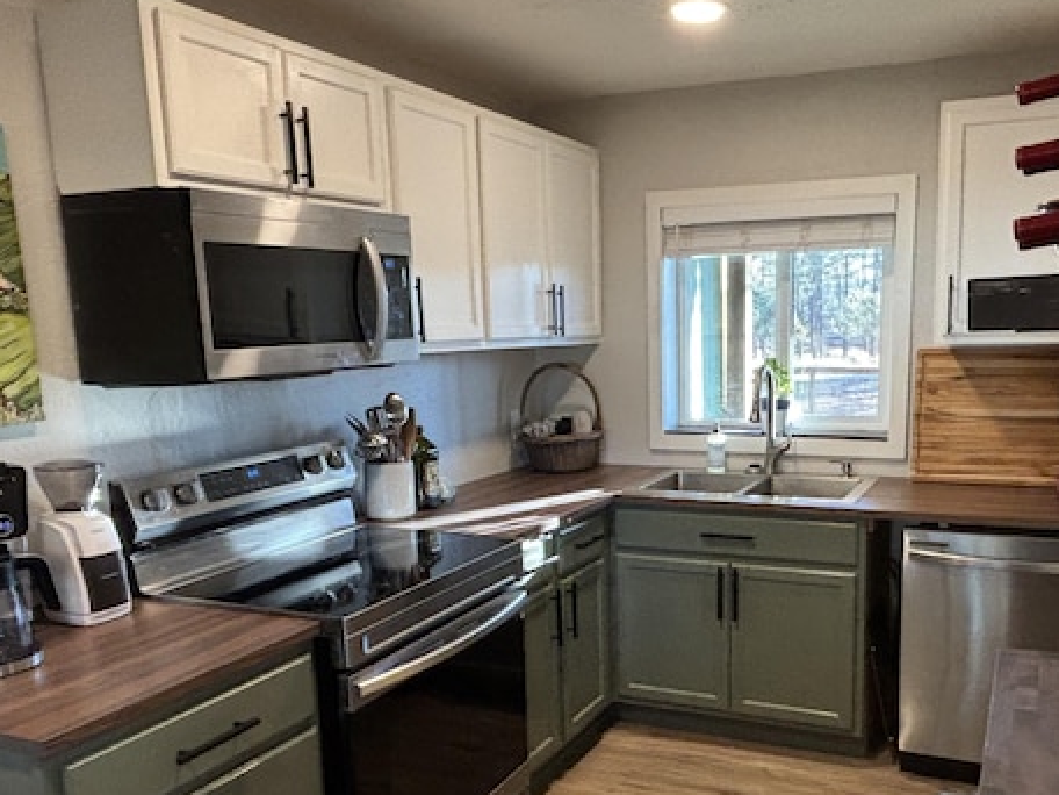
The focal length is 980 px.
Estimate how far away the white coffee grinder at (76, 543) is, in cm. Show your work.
Opposite edges: (59, 459), (94, 625)
Real span ≈ 35.4 cm
Span in the image = √((94 − 59)² + (625 − 459)²) = 170 px
Depth = focal length × real span ÷ span in the image = 980 × 35.4 ÷ 170 = 204.1 cm
